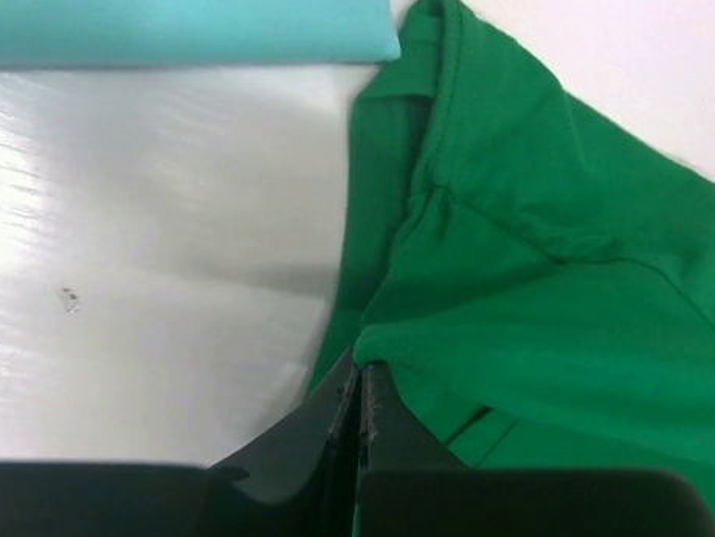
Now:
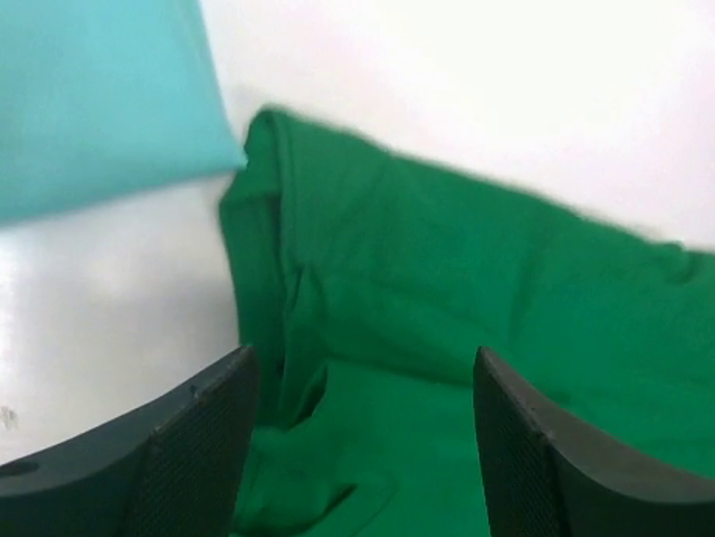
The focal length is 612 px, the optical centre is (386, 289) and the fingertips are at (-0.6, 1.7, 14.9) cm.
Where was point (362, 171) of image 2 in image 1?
[526, 90]
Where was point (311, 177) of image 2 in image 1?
[476, 78]
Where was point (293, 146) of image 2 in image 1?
[464, 38]
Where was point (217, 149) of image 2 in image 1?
[372, 26]
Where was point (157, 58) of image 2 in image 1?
out of view
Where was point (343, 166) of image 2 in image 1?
[510, 78]
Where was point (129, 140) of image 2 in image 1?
out of view
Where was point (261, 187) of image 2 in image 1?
[409, 86]
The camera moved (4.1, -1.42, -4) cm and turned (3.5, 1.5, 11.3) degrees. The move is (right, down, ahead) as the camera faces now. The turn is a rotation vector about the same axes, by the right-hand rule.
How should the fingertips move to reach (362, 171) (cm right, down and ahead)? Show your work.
Same point in image 1: (526, 90)
Lens distortion: small
Without the rotation = (526, 90) rotated by (-3.5, -1.5, -11.3) degrees = (470, 110)
Parallax in x = 470 - 362 = 108 px
Pixels from centre = 470 - 386 = 84 px
Depth = (focal length * move right - pixels from centre * move ahead) / parallax = (612 * 4.1 - 84 * (-4)) / 108 = (2509.2 - (-336)) / 108 = 2845.2 / 108 = 26.3 cm
Right of the camera = (x - centre x) * depth / focal length = (362 - 386) * 26.3 / 612 = -1.0 cm
Down from the camera = (y - centre y) * depth / focal length = (171 - 289) * 26.3 / 612 = -5.1 cm
From the fingertips = (right, down, depth) - fingertips = (-1.0, -5.1, 26.3) - (-0.6, 1.7, 14.9) = (-0.4, -6.8, 11.4) cm
Would the fingertips close on that exact spot? no
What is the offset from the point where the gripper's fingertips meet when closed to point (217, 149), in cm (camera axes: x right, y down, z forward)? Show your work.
Same point in image 1: (372, 26)
Lens distortion: small
Without the rotation = (372, 26) rotated by (-3.5, -1.5, -11.3) degrees = (310, 78)
Parallax in x = 310 - 217 = 93 px
Pixels from centre = 310 - 386 = -76 px
Depth = (focal length * move right - pixels from centre * move ahead) / parallax = (612 * 4.1 - (-76) * (-4)) / 93 = (2509.2 - 304) / 93 = 2205.2 / 93 = 23.7 cm
Right of the camera = (x - centre x) * depth / focal length = (217 - 386) * 23.7 / 612 = -6.5 cm
Down from the camera = (y - centre y) * depth / focal length = (149 - 289) * 23.7 / 612 = -5.4 cm
From the fingertips = (right, down, depth) - fingertips = (-6.5, -5.4, 23.7) - (-0.6, 1.7, 14.9) = (-5.9, -7.1, 8.8) cm
Would the fingertips close on that exact spot? no
